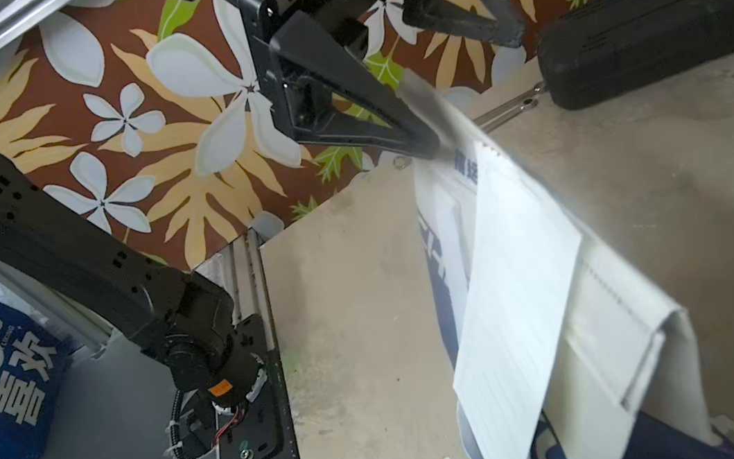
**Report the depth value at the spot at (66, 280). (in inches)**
15.7 in

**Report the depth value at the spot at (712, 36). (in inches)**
21.0 in

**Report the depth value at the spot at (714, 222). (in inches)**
16.7 in

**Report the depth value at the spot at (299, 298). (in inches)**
24.5 in

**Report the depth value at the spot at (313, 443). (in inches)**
18.4 in

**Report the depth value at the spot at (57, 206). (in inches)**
15.6 in

